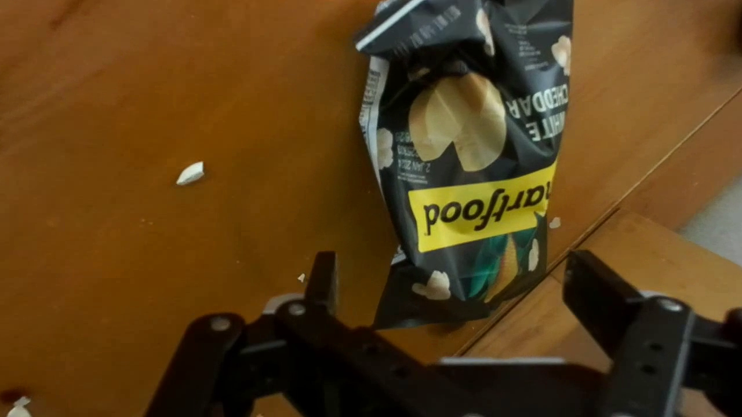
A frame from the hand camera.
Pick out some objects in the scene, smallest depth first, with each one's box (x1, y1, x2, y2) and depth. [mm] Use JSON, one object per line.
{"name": "white popcorn piece", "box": [176, 162, 204, 185], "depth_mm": 178}
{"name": "black popcorn bag", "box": [355, 0, 573, 328], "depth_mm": 187}
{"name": "white popcorn piece", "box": [377, 129, 394, 170], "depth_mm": 187}
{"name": "white popcorn piece", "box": [551, 35, 572, 76], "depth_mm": 197}
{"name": "white popcorn piece", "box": [412, 270, 451, 301], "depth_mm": 212}
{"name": "white popcorn piece", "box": [528, 239, 539, 272], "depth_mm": 230}

